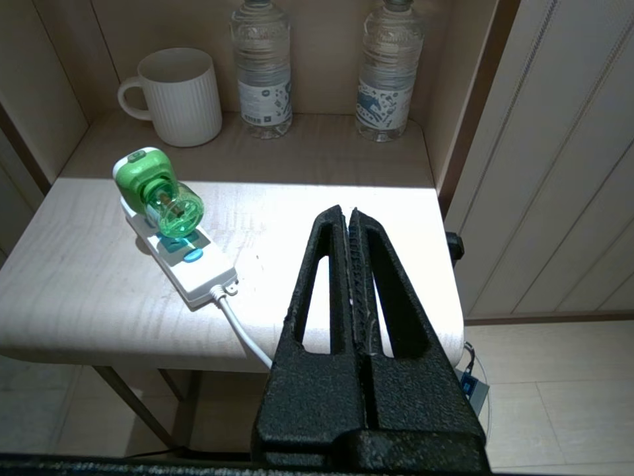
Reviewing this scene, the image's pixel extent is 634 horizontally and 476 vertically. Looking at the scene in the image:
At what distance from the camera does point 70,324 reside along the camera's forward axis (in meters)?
0.394

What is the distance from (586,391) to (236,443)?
913 mm

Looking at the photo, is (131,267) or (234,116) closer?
(131,267)

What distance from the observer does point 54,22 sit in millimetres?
499

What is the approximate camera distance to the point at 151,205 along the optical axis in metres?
0.376

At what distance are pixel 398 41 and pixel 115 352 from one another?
16.89 inches

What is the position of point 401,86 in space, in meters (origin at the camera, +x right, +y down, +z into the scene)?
(0.098, -0.177, 0.501)

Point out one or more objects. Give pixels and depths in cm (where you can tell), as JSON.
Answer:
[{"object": "white cord", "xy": [244, 338]}, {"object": "power strip", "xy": [186, 261], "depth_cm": 39.7}, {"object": "pale table", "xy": [70, 291], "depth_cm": 41.0}]

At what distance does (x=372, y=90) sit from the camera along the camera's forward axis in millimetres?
510

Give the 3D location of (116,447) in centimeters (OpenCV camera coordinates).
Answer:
(-46.7, 48.8, 96.9)

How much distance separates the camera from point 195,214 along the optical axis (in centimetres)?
39.5

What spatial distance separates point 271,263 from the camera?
1.367 feet

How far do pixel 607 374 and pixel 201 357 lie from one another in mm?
1197

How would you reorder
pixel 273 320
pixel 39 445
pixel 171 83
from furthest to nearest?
1. pixel 39 445
2. pixel 171 83
3. pixel 273 320

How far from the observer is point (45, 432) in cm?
98.6

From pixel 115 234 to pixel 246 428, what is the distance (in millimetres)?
722

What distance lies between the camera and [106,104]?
59.7 centimetres

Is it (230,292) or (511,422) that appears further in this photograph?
(511,422)
